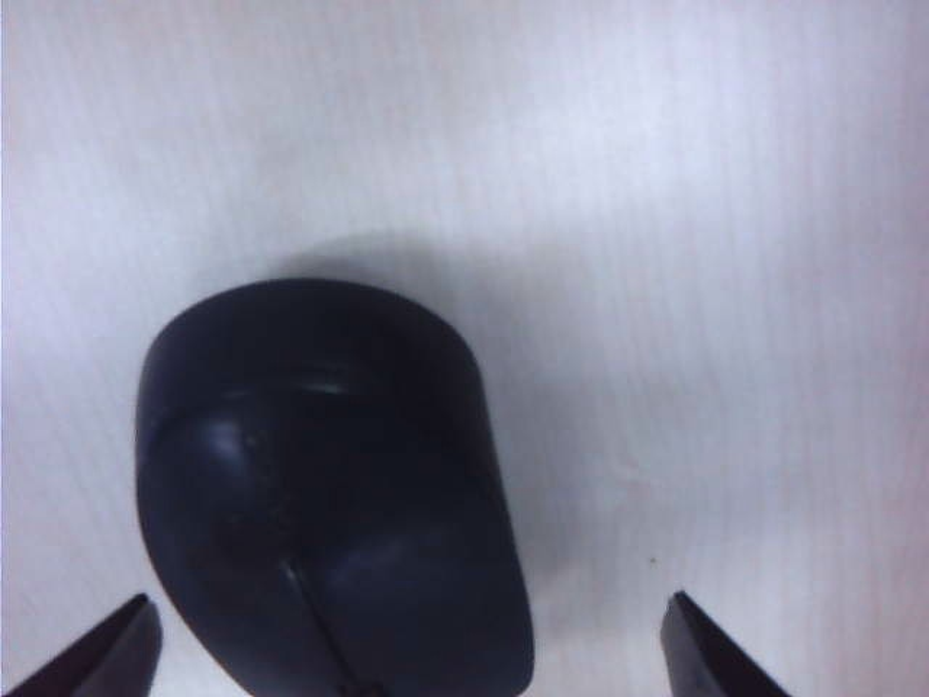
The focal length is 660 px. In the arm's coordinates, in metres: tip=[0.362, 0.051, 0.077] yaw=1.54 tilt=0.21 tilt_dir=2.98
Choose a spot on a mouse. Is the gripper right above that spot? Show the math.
Mouse: pixel (327, 488)
Spot straight below the gripper: (415, 563)
Offset right in the image ≈ -0.012 m
Offset up in the image ≈ 0.015 m
Image right, in the arm's axes = (cos(yaw), sin(yaw)) = (cos(1.54), sin(1.54)) = (0.031, 1.000)
Image up, in the arm's axes = (-sin(yaw), cos(yaw)) = (-1.000, 0.031)
Move = offset right · image right + offset up · image up = -0.012 · (0.031, 1.000) + 0.015 · (-1.000, 0.031) = (-0.015, -0.012) m
New position = tip + move = (0.362, 0.051) + (-0.015, -0.012) = (0.347, 0.039) m
Length of the move = √((-0.015)² + (-0.012)²) = 0.019 m
Lined up (within 0.02 m)? 0.019 < 0.02, so yes
